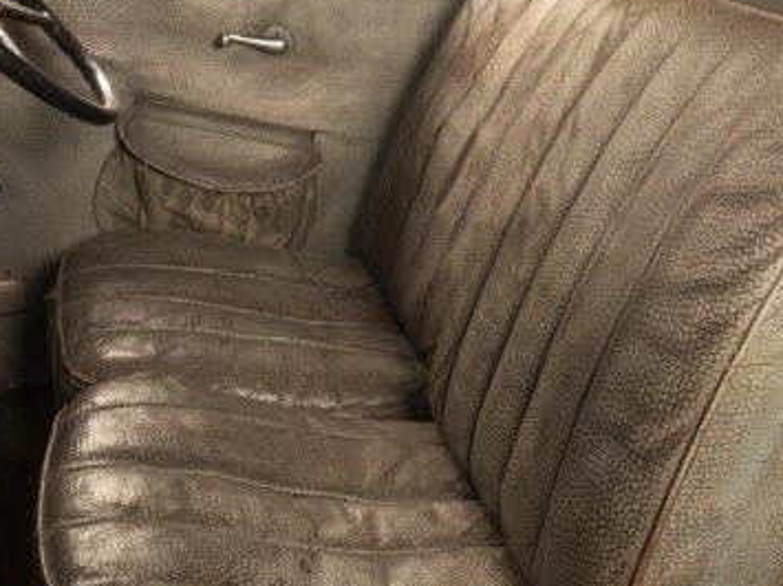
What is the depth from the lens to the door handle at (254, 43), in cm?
169.2
